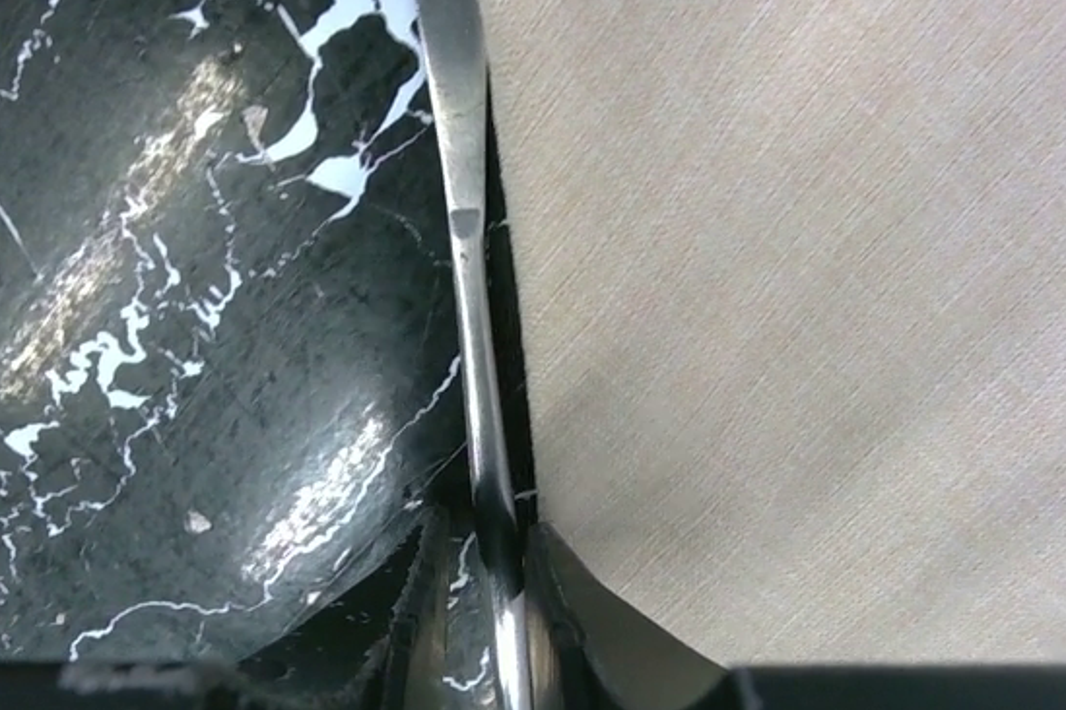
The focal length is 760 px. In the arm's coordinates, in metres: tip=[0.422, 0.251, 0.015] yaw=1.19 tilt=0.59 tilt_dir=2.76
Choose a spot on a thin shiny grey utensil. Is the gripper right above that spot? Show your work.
Thin shiny grey utensil: at (451, 28)
Going straight down, the gripper lands at: (482, 536)
Offset right in the image ≈ -0.004 m
Offset up in the image ≈ 0.090 m
Image right, in the arm's axes = (cos(yaw), sin(yaw)) = (cos(1.19), sin(1.19)) = (0.372, 0.928)
Image up, in the arm's axes = (-sin(yaw), cos(yaw)) = (-0.928, 0.372)
Move = offset right × image right + offset up × image up = -0.004 × (0.372, 0.928) + 0.090 × (-0.928, 0.372) = (-0.085, 0.030) m
New position = tip + move = (0.422, 0.251) + (-0.085, 0.030) = (0.337, 0.281) m
Distance to move = √((-0.085)² + 0.030²) = 0.090 m
Lined up (within 0.02 m)? 0.090 ≥ 0.02, so no
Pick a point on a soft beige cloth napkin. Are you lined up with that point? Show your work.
Soft beige cloth napkin: at (804, 189)
Going straight down, the gripper lands at: (482, 536)
Offset right in the image ≈ 0.055 m
Offset up in the image ≈ 0.065 m
Image right, in the arm's axes = (cos(yaw), sin(yaw)) = (cos(1.19), sin(1.19)) = (0.372, 0.928)
Image up, in the arm's axes = (-sin(yaw), cos(yaw)) = (-0.928, 0.372)
Move = offset right × image right + offset up × image up = 0.055 × (0.372, 0.928) + 0.065 × (-0.928, 0.372) = (-0.040, 0.075) m
New position = tip + move = (0.422, 0.251) + (-0.040, 0.075) = (0.382, 0.326) m
Distance to move = √((-0.040)² + 0.075²) = 0.085 m
Lined up (within 0.02 m)? 0.085 ≥ 0.02, so no
